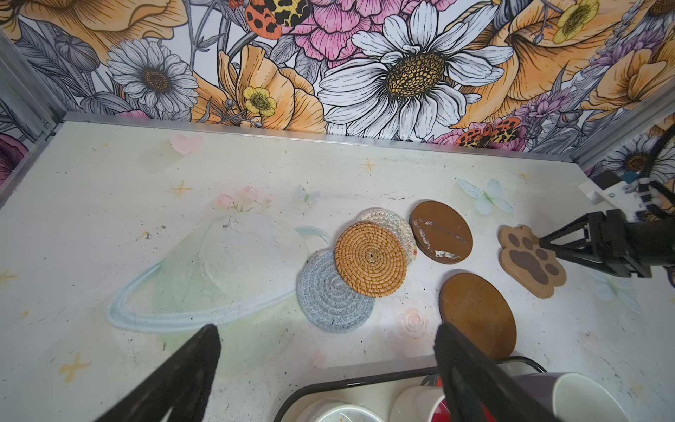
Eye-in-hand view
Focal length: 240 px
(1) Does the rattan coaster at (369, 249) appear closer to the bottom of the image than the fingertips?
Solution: no
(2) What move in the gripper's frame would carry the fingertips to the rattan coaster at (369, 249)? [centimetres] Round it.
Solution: right: 6, then down: 13, then forward: 23
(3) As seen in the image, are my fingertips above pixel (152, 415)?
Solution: yes
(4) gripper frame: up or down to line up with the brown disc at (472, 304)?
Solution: down
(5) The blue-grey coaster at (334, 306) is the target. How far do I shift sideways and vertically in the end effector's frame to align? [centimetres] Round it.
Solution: right: 1, then down: 17
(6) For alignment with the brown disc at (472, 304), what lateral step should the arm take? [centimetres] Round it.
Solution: right: 21
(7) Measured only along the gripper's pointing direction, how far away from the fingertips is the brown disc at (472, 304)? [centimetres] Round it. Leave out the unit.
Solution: 18
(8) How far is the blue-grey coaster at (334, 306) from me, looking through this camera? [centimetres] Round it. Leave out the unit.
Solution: 31
